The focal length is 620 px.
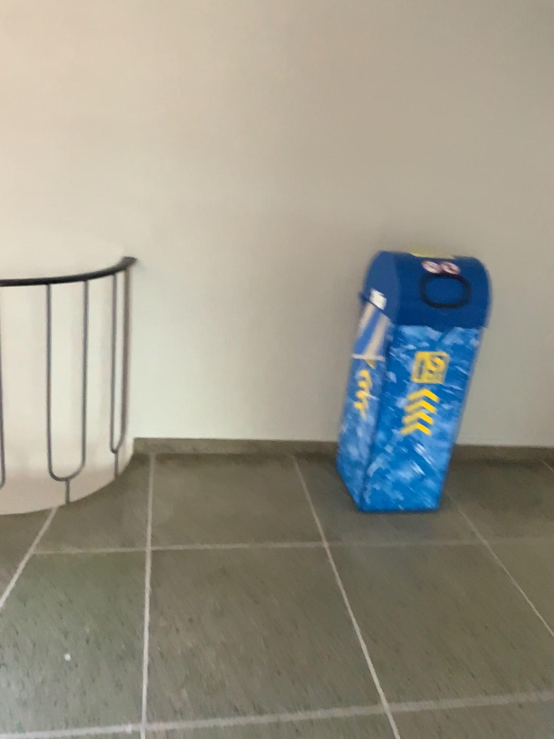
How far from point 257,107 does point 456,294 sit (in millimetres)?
1069

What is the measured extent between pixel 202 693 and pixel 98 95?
2070 mm

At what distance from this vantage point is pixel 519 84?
2.57 metres

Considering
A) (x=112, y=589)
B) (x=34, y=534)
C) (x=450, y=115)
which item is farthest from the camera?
(x=450, y=115)

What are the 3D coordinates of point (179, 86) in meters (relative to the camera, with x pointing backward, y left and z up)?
(-2.36, 0.37, 1.05)

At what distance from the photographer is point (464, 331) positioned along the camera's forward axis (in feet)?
7.74

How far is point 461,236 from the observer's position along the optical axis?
9.10ft

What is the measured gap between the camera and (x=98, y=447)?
113 inches

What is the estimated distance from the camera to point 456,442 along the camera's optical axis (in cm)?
319

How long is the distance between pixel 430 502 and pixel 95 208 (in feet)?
6.08

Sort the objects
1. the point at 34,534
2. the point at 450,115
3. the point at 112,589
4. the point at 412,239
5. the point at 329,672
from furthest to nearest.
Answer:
the point at 412,239, the point at 450,115, the point at 34,534, the point at 112,589, the point at 329,672

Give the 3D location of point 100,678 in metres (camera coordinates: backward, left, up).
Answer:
(-1.74, 0.49, -0.89)

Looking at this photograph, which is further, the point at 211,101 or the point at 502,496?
the point at 502,496

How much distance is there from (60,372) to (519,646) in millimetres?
2068

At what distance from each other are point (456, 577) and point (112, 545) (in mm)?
1274

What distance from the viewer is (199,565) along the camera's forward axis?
7.27 feet

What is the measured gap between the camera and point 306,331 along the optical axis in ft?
9.26

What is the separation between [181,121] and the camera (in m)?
2.40

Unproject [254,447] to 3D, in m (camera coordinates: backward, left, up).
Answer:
(-2.98, 0.11, -0.41)

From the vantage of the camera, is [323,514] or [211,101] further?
[323,514]

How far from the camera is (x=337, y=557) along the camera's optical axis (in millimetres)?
2346

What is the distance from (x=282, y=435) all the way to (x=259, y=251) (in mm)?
905

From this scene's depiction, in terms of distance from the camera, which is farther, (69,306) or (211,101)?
(69,306)
